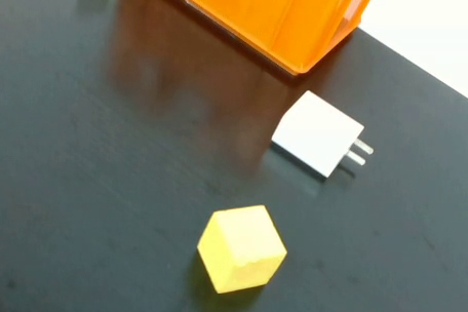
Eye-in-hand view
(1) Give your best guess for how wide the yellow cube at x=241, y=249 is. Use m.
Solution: 0.049
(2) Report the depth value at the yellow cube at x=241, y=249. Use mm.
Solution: 355
